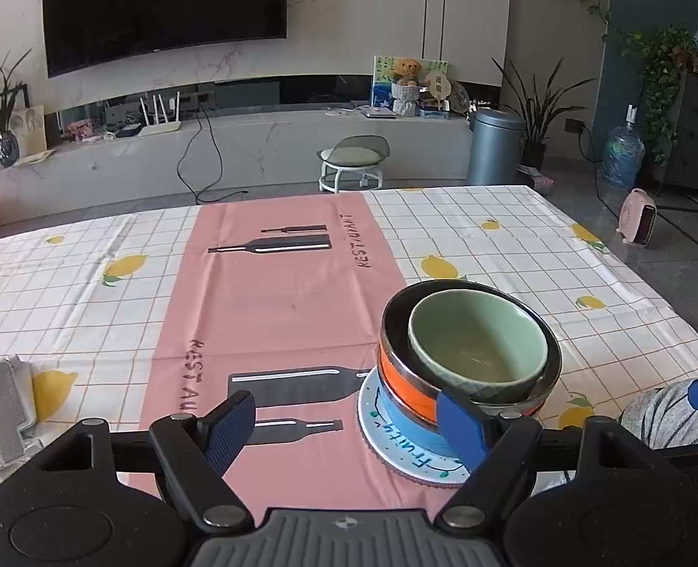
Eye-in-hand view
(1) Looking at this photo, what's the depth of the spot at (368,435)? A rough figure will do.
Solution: The camera sees the spot at (368,435) at a depth of 0.30 m.
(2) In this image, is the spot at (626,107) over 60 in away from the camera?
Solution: Yep.
